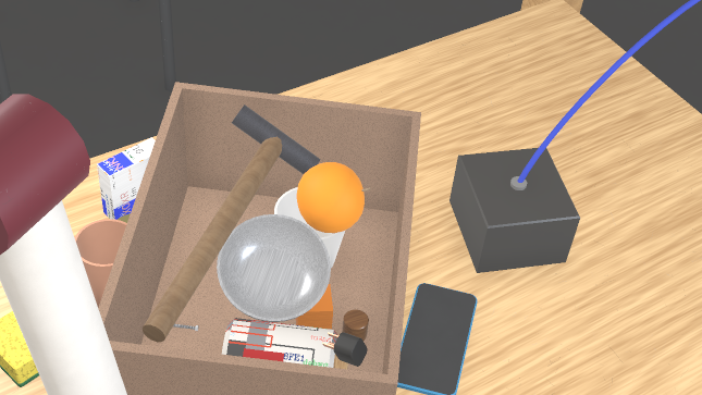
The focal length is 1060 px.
what is distance of the bowl at (273, 268) to the camera
No need to be exact. -> 1.2m
In this photo, does the cylinder at (356, 323) lie less than 2m from the point the shot was taken from? -> yep
How far back from the lens is the phone at (435, 341)? No need to be exact. -> 1.3m
Depth of the spot at (324, 107) from the viewer? No need to be exact. -> 1.3m
What's the z-distance of the spot at (499, 186) from the camera? No need to be exact. -> 1.3m
